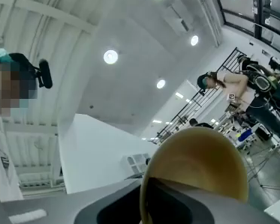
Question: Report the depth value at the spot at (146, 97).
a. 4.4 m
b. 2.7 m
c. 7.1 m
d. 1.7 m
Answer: c.

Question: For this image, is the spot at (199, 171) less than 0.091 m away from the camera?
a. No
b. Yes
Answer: a.

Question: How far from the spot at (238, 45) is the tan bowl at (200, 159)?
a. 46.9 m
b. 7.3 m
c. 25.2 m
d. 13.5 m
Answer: b.

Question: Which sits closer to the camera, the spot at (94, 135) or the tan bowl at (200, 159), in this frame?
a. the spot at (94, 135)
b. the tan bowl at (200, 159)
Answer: b.

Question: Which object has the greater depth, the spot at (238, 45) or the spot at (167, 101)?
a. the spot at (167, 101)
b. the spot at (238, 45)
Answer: a.

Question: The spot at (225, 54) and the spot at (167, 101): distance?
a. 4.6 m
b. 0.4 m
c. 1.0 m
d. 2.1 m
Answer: a.

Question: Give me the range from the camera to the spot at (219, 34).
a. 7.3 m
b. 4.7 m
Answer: b.

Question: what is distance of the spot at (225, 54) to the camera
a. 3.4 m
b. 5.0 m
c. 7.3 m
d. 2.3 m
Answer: b.

